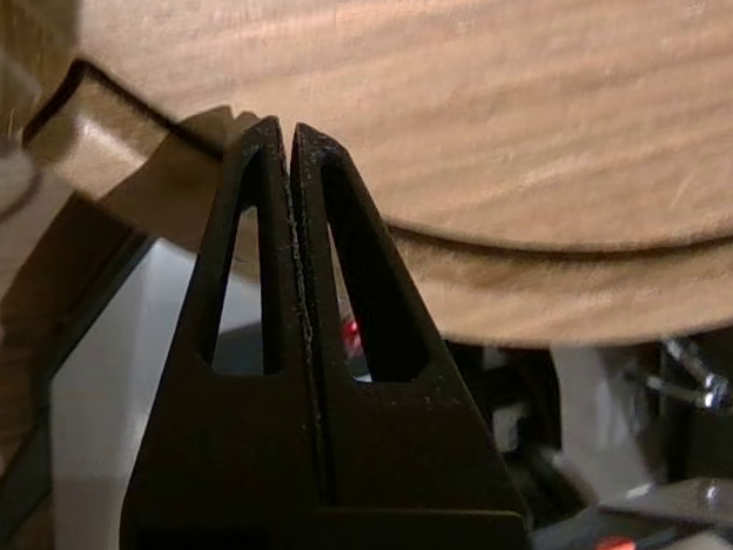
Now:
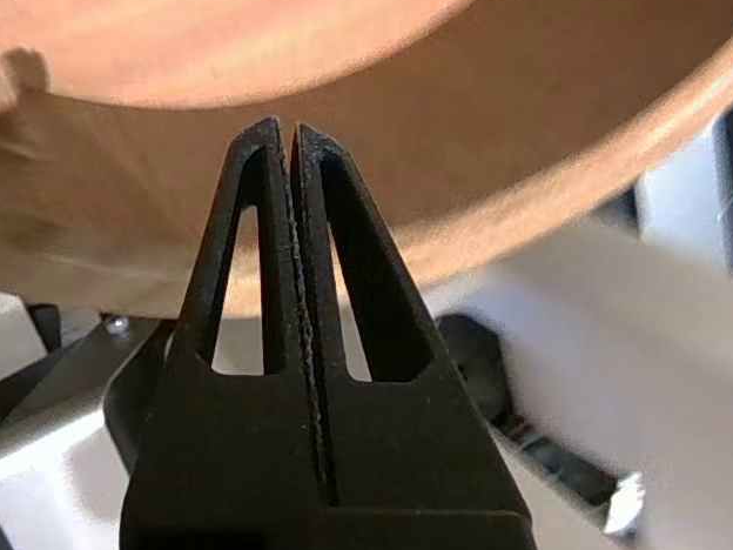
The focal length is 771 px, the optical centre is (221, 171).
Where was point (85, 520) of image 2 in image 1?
out of view
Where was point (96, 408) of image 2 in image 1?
out of view
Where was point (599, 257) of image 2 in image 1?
out of view
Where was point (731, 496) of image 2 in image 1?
out of view
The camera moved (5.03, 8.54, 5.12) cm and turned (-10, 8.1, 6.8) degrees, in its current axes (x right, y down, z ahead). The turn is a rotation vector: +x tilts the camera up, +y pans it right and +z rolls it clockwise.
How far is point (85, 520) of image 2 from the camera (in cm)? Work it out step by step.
Same point in image 1: out of view, so can't triangulate
Estimated depth ≈ 31.0 cm
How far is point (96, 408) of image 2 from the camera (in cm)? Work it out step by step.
Same point in image 1: out of view, so can't triangulate
Estimated depth ≈ 30.5 cm
